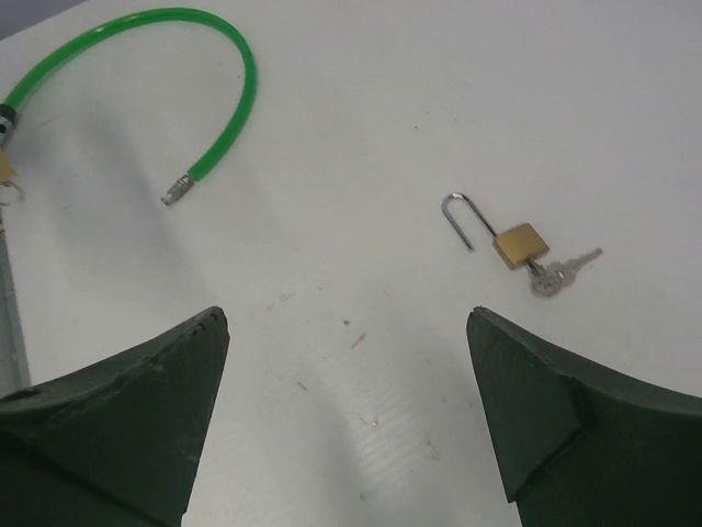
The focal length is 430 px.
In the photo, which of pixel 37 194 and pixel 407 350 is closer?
pixel 407 350

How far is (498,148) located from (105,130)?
1.300ft

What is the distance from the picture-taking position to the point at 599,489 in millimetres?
73

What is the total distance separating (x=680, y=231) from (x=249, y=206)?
0.333 m

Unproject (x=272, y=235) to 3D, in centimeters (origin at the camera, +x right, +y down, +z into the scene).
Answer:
(-6.6, -2.6, 35.4)

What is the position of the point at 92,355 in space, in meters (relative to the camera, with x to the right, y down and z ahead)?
(-0.203, 0.069, 0.330)

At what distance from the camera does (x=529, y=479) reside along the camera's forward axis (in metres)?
0.101

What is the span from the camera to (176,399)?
0.348 ft

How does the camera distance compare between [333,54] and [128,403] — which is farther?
[333,54]

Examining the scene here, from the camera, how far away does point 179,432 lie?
0.108 metres

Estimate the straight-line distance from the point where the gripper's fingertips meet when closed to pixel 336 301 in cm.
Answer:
17.0

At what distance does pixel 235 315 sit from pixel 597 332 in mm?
256

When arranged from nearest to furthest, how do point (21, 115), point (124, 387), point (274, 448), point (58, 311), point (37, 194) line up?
point (124, 387) → point (274, 448) → point (58, 311) → point (37, 194) → point (21, 115)

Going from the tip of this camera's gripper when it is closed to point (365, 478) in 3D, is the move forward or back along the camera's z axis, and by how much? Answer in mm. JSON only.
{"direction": "forward", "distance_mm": 113}

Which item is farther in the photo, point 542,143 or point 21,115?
point 21,115

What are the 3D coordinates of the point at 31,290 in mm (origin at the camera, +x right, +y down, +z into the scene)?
(-280, 21, 368)

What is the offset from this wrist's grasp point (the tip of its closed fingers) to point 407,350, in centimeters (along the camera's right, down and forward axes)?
(3.9, 4.0, 14.5)

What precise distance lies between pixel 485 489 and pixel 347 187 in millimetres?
244

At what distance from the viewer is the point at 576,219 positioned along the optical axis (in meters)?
0.319

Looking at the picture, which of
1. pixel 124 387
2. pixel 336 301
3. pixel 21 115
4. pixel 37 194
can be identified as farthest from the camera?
pixel 21 115

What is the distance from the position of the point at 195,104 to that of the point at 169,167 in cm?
8.2

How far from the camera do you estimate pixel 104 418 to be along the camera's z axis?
0.249ft

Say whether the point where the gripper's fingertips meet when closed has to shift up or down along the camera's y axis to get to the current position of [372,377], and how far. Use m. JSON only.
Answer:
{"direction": "down", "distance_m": 0.057}

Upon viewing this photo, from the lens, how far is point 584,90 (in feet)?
1.225

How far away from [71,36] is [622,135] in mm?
638

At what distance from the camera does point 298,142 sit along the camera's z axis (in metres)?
0.396

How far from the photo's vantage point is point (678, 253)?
0.969 ft
